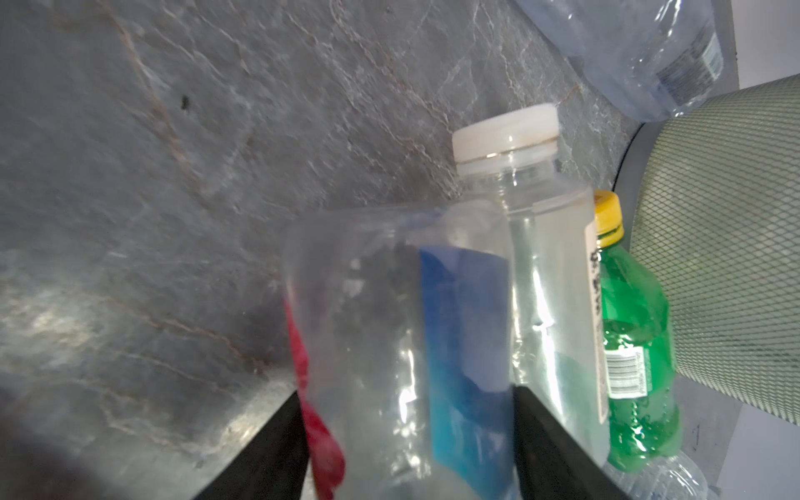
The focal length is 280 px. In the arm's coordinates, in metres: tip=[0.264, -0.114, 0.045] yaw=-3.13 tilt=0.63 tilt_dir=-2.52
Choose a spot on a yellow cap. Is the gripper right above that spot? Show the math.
Yellow cap: pixel (606, 200)
Going straight down, the gripper lands at: (359, 359)
Offset right in the image: about 0.111 m
Offset up in the image: about 0.066 m
Image right, in the arm's axes = (cos(yaw), sin(yaw)) = (cos(-3.13), sin(-3.13)) = (-1.000, -0.012)
Image up, in the arm's axes = (-sin(yaw), cos(yaw)) = (0.012, -1.000)
Move = offset right * image right + offset up * image up = 0.111 * (-1.000, -0.012) + 0.066 * (0.012, -1.000) = (-0.110, -0.067) m
Goal = tip + move = (0.264, -0.114) + (-0.110, -0.067) = (0.154, -0.181) m
Distance to move = sqrt((-0.110)^2 + (-0.067)^2) = 0.129 m
Lined up (within 0.02 m)? 0.129 >= 0.02, so no
